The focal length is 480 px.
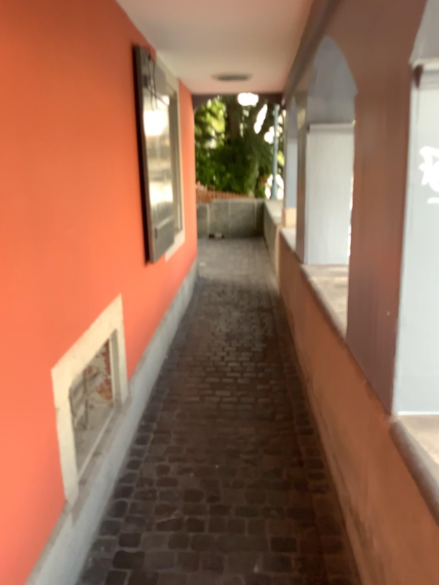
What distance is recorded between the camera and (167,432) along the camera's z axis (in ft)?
8.65

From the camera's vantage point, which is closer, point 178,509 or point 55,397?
point 55,397

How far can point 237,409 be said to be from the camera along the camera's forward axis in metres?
2.86

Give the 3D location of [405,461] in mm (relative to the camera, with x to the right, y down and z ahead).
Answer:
(465, 431, 1219)

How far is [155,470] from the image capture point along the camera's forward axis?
90.7 inches

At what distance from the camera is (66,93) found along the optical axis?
1.70m

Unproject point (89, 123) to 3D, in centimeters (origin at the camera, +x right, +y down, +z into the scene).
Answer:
(-53, -68, 197)

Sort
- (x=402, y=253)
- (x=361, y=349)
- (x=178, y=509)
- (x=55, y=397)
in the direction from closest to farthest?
(x=402, y=253)
(x=55, y=397)
(x=361, y=349)
(x=178, y=509)

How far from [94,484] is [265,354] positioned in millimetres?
1910

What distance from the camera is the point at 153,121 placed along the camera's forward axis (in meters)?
3.17

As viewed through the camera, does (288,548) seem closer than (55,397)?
No

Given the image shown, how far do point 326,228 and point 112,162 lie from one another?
1.61 m

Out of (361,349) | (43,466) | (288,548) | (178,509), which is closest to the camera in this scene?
(43,466)

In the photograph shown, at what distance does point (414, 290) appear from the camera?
128cm

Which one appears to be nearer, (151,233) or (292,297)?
(151,233)

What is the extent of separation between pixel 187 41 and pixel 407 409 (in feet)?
9.10

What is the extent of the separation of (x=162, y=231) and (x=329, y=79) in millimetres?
1452

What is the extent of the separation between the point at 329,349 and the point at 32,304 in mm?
1343

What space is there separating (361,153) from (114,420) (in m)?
1.67

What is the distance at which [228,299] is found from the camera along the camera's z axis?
197 inches

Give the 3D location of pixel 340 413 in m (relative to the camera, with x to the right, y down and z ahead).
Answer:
(0.49, 0.50, 1.98)

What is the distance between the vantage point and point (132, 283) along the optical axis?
8.98 ft

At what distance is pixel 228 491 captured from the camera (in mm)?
2145
